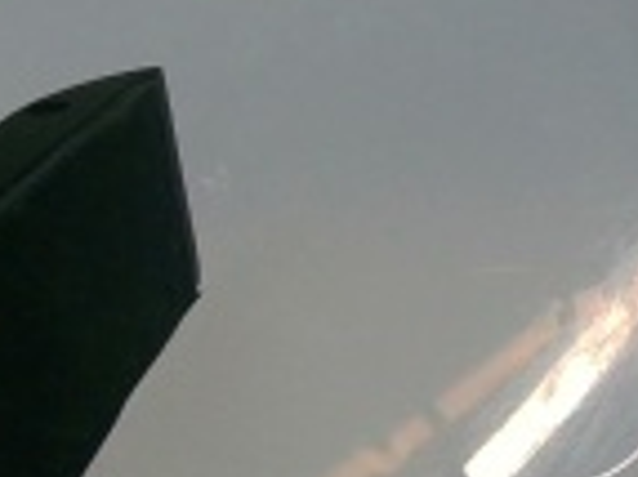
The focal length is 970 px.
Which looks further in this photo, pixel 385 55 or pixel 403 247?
pixel 385 55

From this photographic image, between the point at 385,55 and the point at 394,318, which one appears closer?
the point at 394,318

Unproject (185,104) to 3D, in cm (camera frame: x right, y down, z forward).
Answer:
(-2.5, -2.7, 20.4)

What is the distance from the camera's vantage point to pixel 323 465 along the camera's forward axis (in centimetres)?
16.2

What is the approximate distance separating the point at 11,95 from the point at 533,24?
106 millimetres

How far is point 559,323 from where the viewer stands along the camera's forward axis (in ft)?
0.535

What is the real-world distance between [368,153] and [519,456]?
0.065m

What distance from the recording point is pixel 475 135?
18.5 cm

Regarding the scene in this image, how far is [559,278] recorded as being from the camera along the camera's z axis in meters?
0.167

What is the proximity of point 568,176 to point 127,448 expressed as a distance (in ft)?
0.286

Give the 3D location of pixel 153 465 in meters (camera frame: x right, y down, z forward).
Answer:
(-0.024, 0.035, 0.169)

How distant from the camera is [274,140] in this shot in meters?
0.195

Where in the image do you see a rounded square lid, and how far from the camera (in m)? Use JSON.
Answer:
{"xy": [292, 185], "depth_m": 0.189}

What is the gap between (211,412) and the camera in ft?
0.560

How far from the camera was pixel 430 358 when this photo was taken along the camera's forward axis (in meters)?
0.166

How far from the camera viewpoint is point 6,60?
0.219 meters

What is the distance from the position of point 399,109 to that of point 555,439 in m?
0.072
